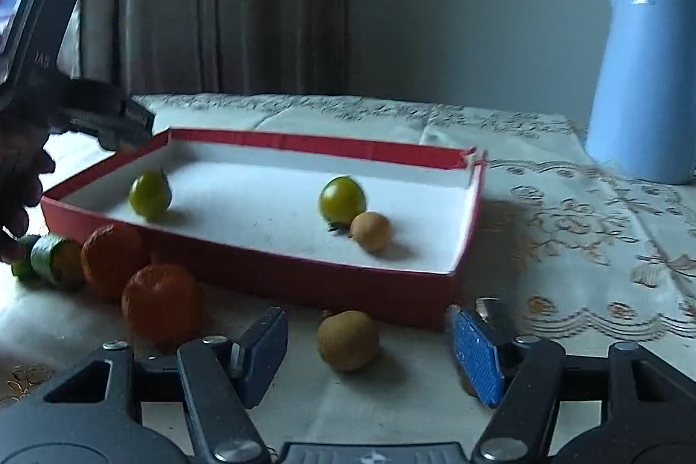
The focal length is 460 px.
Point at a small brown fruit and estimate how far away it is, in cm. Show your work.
Location: (371, 231)
Edges: (357, 216), (387, 247)
Span in pixels = sqrt((387 - 357)^2 + (247 - 216)^2) = 43 px
Actual span: about 2.7 cm
Distance = focal length * actual span / span in pixels = 460 * 2.7 / 43 = 28.9 cm
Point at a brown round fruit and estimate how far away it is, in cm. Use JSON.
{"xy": [347, 340], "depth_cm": 19.1}
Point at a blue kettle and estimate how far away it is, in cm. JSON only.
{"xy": [661, 78], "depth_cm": 40.4}
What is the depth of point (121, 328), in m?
0.214
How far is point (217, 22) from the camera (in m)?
1.002
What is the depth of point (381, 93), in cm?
138.9
